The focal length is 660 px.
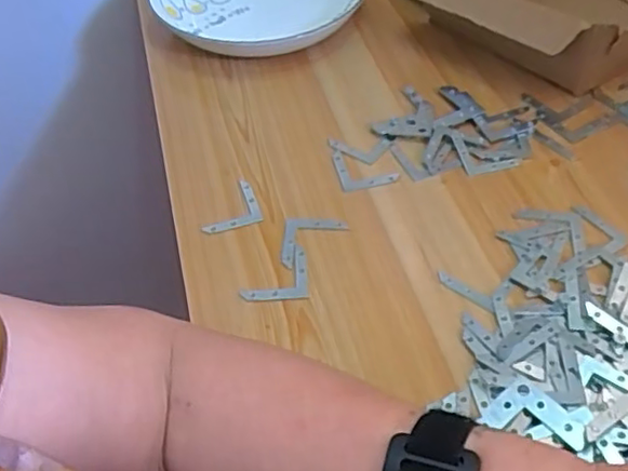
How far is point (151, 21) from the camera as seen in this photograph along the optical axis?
1.905 feet

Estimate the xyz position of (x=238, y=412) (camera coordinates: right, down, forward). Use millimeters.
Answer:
(-33, 76, 286)

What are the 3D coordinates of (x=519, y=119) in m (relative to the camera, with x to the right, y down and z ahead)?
(0.162, -0.092, 0.525)

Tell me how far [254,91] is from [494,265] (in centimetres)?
26.2

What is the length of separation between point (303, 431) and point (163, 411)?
0.206 ft

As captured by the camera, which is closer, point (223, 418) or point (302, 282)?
point (223, 418)

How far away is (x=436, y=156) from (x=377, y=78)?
11.5 centimetres

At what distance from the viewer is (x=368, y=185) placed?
0.483 metres

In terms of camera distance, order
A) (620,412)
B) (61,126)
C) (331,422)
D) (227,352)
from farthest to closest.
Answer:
1. (61,126)
2. (620,412)
3. (227,352)
4. (331,422)

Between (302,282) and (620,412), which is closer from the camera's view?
(620,412)

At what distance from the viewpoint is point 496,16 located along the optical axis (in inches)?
21.28

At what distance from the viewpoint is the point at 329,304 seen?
411 mm

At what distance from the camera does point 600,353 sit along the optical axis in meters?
0.372

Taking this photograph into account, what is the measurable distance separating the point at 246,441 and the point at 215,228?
0.202 metres

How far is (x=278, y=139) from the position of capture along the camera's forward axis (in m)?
0.521

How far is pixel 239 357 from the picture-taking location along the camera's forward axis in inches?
12.01

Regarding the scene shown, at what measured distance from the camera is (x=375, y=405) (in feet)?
0.925

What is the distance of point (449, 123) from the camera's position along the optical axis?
521 millimetres

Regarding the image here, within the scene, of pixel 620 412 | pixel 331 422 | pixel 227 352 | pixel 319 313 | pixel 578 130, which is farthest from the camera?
pixel 578 130

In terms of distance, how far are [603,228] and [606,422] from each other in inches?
6.03

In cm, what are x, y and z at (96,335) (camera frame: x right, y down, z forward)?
(-9.4, 4.3, 28.7)

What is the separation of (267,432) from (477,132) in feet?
1.069

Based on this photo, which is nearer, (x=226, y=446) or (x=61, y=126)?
(x=226, y=446)
